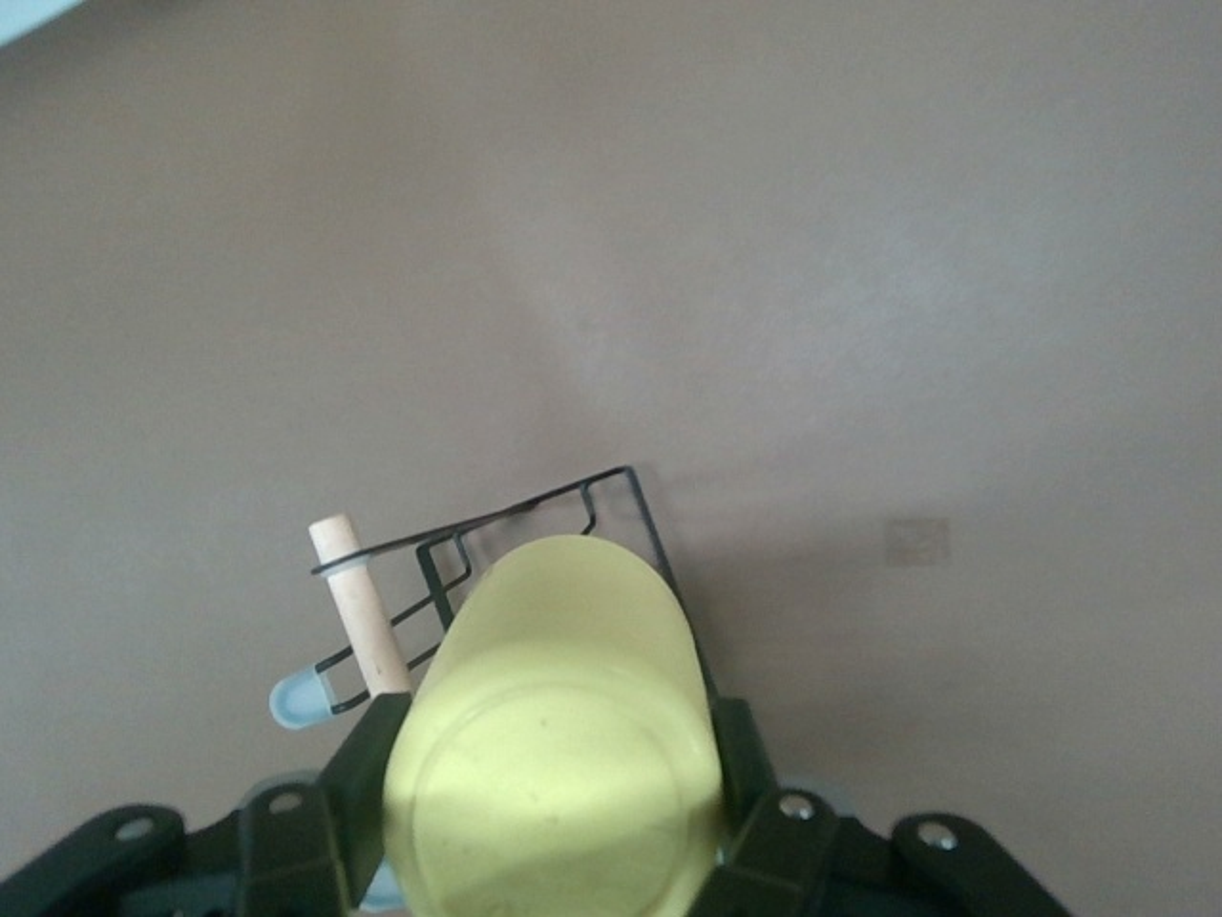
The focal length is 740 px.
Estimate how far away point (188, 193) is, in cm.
44.3
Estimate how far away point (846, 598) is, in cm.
36.7
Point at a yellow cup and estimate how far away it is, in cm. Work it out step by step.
Location: (554, 774)
Edges: (403, 725), (711, 725)
Span in pixels = 711 - 403 = 308 px
True span ~ 5.2 cm
Distance = focal length * true span / span in pixels = 740 * 5.2 / 308 = 12.5 cm
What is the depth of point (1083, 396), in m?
0.338
